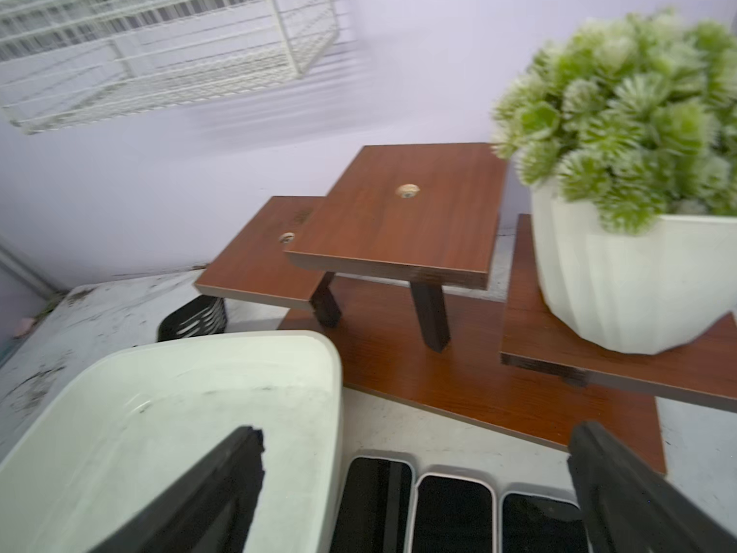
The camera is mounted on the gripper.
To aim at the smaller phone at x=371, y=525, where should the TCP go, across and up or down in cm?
4.1 centimeters left / 26.4 centimeters down.
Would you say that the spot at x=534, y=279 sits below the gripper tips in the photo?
No.
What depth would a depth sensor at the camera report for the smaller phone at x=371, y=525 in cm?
30.9 centimeters.
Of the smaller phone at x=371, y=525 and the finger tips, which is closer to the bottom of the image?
The smaller phone at x=371, y=525.
